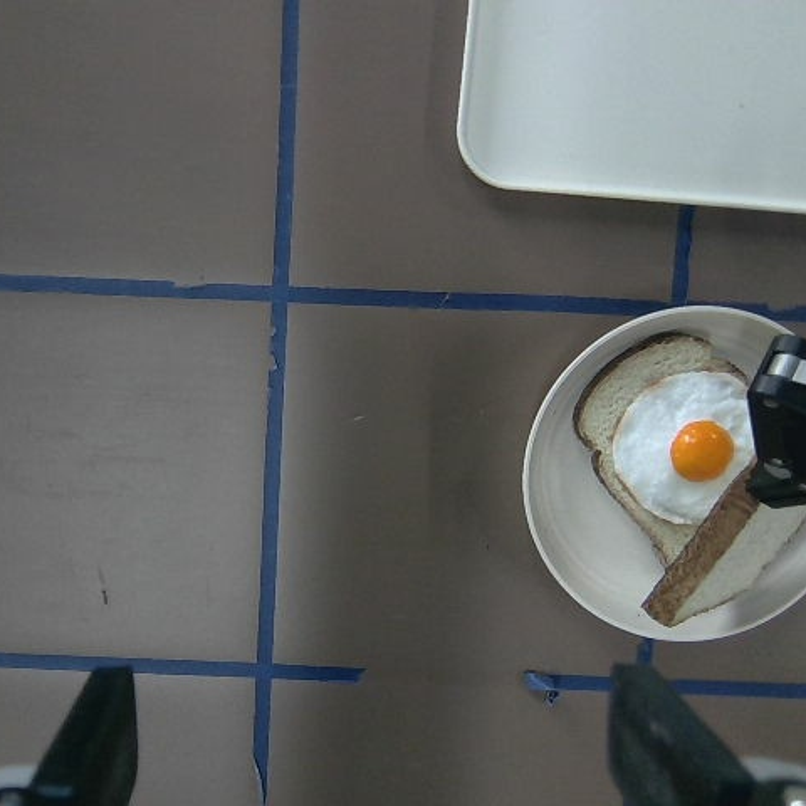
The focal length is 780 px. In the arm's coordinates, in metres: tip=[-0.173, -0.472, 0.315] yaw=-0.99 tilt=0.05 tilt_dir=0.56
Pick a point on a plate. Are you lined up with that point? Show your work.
Plate: pixel (596, 553)
Where the gripper would land: (329, 466)
Error right in the picture: about 0.163 m
Error up in the picture: about -0.057 m
Picture right, in the arm's axes = (cos(yaw), sin(yaw)) = (cos(-0.99), sin(-0.99)) = (0.549, -0.836)
Picture up, in the arm's axes = (-sin(yaw), cos(yaw)) = (0.836, 0.549)
Move = error right * picture right + error up * picture up = 0.163 * (0.549, -0.836) + (-0.057) * (0.836, 0.549) = (0.042, -0.168) m
Goal = tip + move = (-0.173, -0.472) + (0.042, -0.168) = (-0.131, -0.640) m
Length of the move = sqrt(0.042^2 + (-0.168)^2) = 0.173 m
Lined up (within 0.02 m)? 0.173 >= 0.02, so no
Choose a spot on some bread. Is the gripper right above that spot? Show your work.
Bread: pixel (667, 353)
Where the gripper would land: (329, 466)
Error right in the picture: about 0.199 m
Error up in the picture: about 0.066 m
Picture right, in the arm's axes = (cos(yaw), sin(yaw)) = (cos(-0.99), sin(-0.99)) = (0.549, -0.836)
Picture up, in the arm's axes = (-sin(yaw), cos(yaw)) = (0.836, 0.549)
Move = error right * picture right + error up * picture up = 0.199 * (0.549, -0.836) + 0.066 * (0.836, 0.549) = (0.164, -0.130) m
Goal = tip + move = (-0.173, -0.472) + (0.164, -0.130) = (-0.009, -0.602) m
Length of the move = sqrt(0.164^2 + (-0.130)^2) = 0.209 m
Lined up (within 0.02 m)? 0.209 >= 0.02, so no
